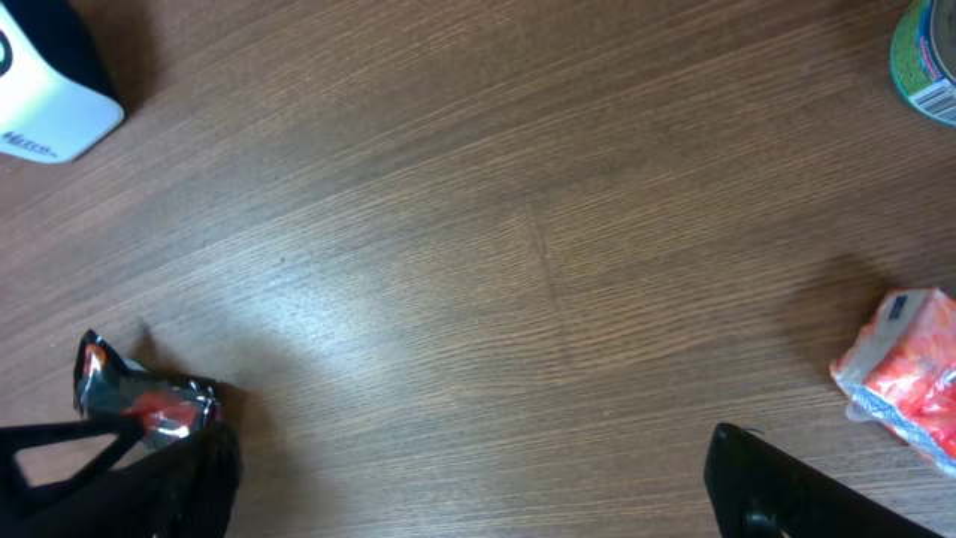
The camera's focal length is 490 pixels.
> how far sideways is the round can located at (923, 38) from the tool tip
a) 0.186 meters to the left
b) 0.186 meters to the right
b
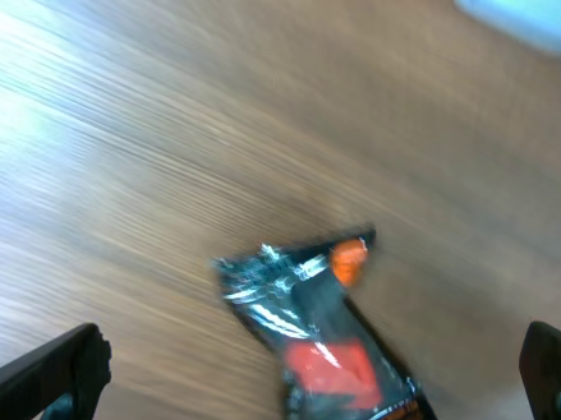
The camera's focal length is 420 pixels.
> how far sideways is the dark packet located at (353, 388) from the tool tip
0.020 meters to the right
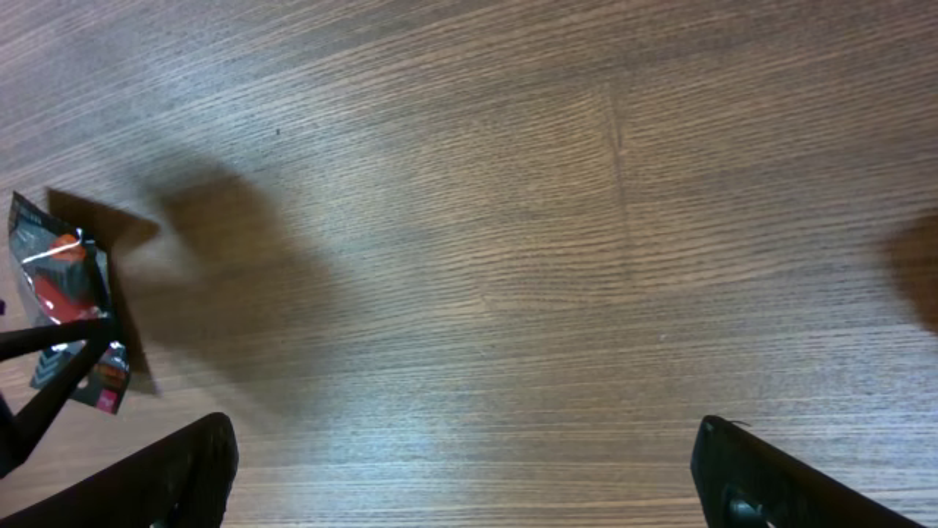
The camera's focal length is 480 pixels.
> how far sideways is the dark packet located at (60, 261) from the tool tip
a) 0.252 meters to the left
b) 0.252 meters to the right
a
